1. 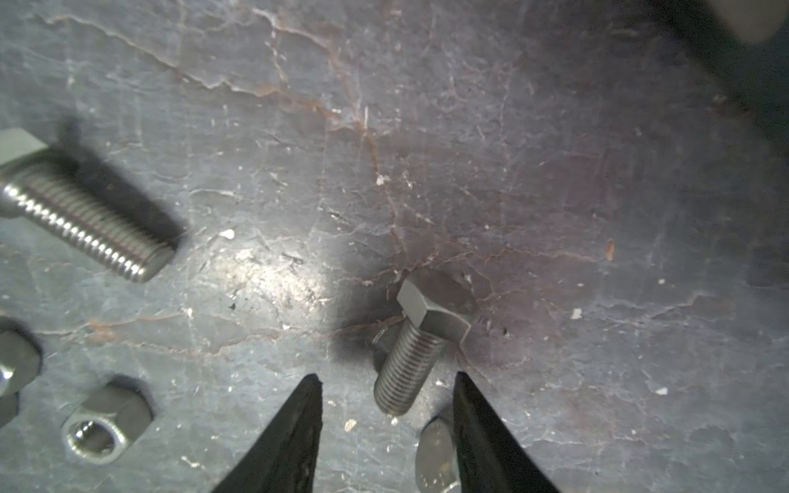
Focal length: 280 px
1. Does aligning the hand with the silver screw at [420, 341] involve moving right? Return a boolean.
true
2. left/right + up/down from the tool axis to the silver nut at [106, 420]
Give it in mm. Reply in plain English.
104 mm to the left and 18 mm down, roughly.
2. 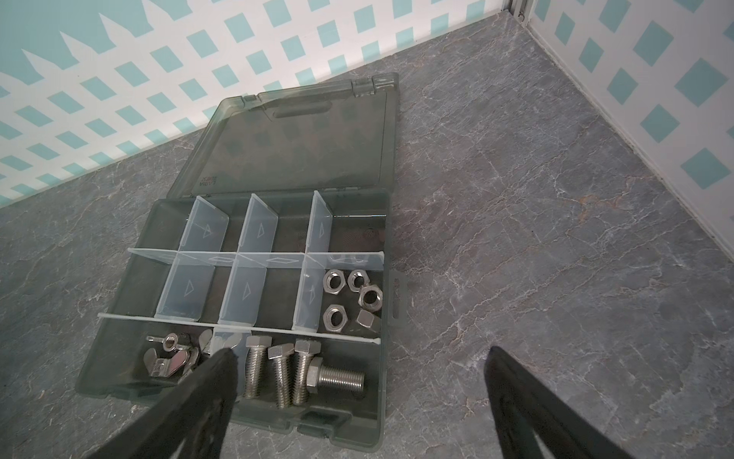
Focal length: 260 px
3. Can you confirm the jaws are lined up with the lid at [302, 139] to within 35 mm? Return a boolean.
false
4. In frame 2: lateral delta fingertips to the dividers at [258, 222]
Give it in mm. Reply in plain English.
Estimate: 110 mm to the left.
